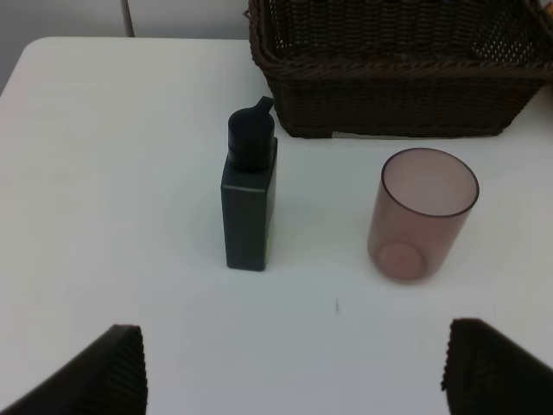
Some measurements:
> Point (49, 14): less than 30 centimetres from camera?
No.
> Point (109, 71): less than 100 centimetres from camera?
Yes.
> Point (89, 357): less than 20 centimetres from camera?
Yes.
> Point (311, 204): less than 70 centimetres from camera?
Yes.
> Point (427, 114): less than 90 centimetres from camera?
Yes.
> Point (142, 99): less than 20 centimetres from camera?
No.
